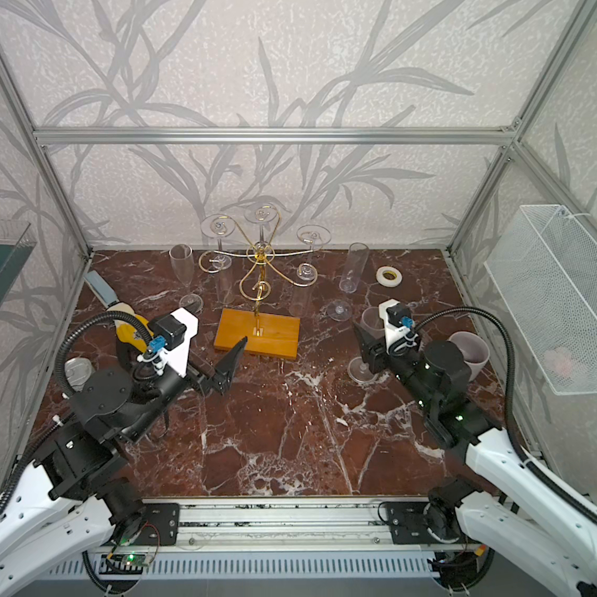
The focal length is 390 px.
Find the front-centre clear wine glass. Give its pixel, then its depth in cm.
(357, 253), 91.5 cm
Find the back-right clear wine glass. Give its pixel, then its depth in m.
(314, 236), 0.802 m
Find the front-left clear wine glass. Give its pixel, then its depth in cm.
(182, 255), 94.2 cm
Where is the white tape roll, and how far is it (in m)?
(387, 276), 1.159 m
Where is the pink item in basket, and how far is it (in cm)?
(561, 365), 74.2 cm
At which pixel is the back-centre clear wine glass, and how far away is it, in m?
(264, 215), 0.826 m
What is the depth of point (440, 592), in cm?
68.9
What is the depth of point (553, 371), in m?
0.746
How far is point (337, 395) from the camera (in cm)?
92.7
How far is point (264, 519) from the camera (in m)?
0.766
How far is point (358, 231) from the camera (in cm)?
124.9
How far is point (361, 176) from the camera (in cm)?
109.3
